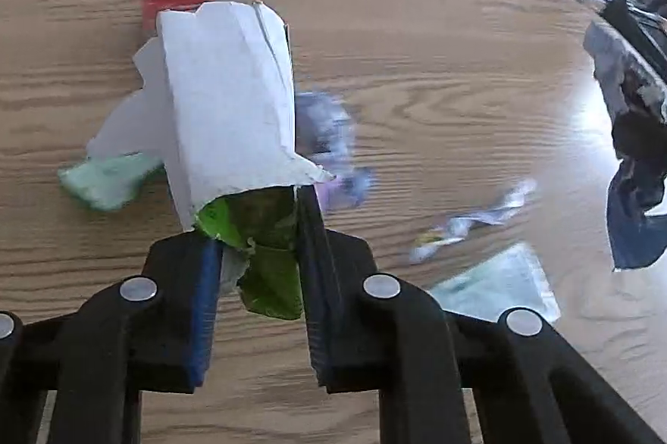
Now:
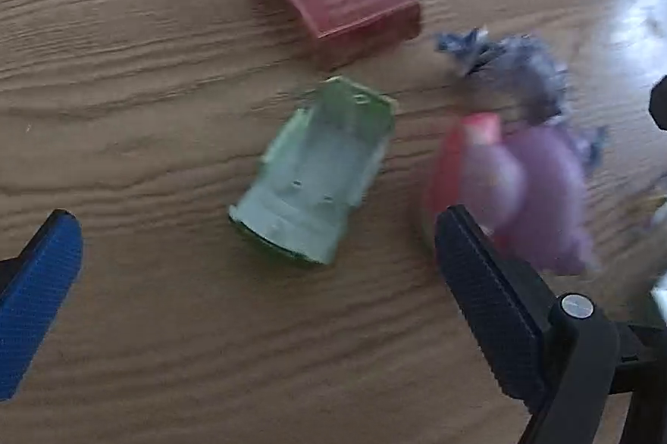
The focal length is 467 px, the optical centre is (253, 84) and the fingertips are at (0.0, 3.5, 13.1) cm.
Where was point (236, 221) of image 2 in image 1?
[63, 180]
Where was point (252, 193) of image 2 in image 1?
[81, 163]
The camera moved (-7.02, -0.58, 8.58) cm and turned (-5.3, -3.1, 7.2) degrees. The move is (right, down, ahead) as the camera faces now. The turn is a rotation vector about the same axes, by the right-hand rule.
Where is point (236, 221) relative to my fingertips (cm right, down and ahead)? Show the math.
In image 1: (63, 180)
Lens distortion: too large to triangulate
Depth by eye ≈ 13.9 cm
Right of the camera = (x − centre x) × depth / focal length = (236 − 253) × 13.9 / 467 = -0.5 cm
Down from the camera = (y − centre y) × depth / focal length = (221 − 84) × 13.9 / 467 = 4.1 cm
From the fingertips = (right, down, depth) − fingertips = (-0.5, 4.1, 13.9) − (0.0, 3.5, 13.1) = (-0.5, 0.6, 0.8) cm
Between the fingers? maybe
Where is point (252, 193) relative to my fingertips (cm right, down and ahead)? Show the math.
In image 1: (81, 163)
Lens distortion: too large to triangulate
Depth by eye ≈ 14.7 cm
Right of the camera = (x − centre x) × depth / focal length = (252 − 253) × 14.7 / 467 = 0.0 cm
Down from the camera = (y − centre y) × depth / focal length = (193 − 84) × 14.7 / 467 = 3.4 cm
From the fingertips = (right, down, depth) − fingertips = (0.0, 3.4, 14.7) − (0.0, 3.5, 13.1) = (0.0, -0.1, 1.6) cm
Between the fingers? no
